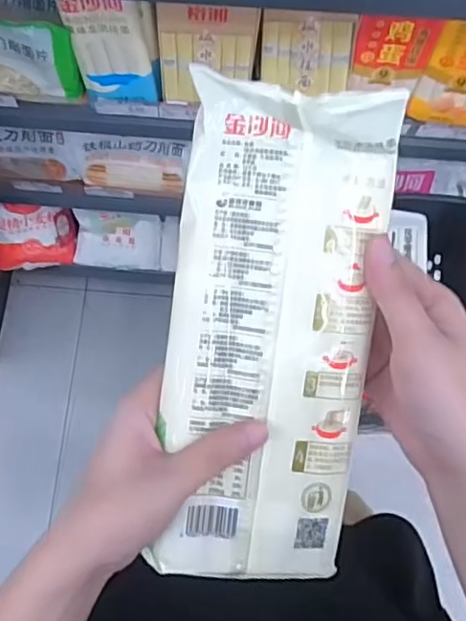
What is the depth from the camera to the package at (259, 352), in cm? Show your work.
Edge pixels: (297, 93), (250, 580)
Actual span across the view ~ 27.4 cm
Span in pixels = sqrt((297 - 250)**2 + (580 - 93)**2) = 489 px
Focal length ~ 580 px
Distance = focal length * actual span / span in pixels = 580 * 27.4 / 489 = 32.5 cm
